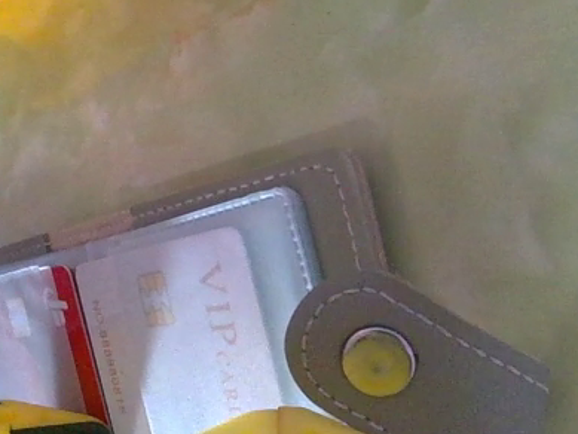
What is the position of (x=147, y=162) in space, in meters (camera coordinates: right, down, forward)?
(-0.033, -0.013, 0.133)

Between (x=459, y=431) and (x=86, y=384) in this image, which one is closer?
(x=459, y=431)

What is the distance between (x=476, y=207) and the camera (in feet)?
0.30

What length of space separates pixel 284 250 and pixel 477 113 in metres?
0.04

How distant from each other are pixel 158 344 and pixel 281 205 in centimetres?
4.4

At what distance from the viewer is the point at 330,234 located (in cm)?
10.5

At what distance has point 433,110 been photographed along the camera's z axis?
0.304ft

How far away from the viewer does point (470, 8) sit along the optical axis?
88 mm

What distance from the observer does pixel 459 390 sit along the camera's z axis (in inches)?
3.53

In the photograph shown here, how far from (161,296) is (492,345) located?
68 mm

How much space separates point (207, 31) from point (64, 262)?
0.07 meters

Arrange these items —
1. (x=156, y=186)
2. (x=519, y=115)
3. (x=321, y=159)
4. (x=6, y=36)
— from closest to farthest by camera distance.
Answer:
(x=519, y=115) → (x=321, y=159) → (x=156, y=186) → (x=6, y=36)

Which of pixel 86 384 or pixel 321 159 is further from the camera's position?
pixel 86 384

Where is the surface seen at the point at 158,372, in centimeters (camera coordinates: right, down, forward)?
(-2.9, 3.4, 12.5)

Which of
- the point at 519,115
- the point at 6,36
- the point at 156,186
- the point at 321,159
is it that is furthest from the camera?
the point at 6,36

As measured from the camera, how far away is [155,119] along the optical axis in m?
0.13

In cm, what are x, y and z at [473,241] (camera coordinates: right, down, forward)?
(2.9, 0.4, 9.1)

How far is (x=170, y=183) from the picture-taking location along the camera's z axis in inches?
5.10

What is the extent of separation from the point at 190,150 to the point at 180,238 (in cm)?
1.9

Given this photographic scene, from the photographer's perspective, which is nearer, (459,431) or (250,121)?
(459,431)

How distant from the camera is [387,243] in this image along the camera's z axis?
0.328 ft

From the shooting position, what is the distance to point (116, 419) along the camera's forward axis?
135 millimetres
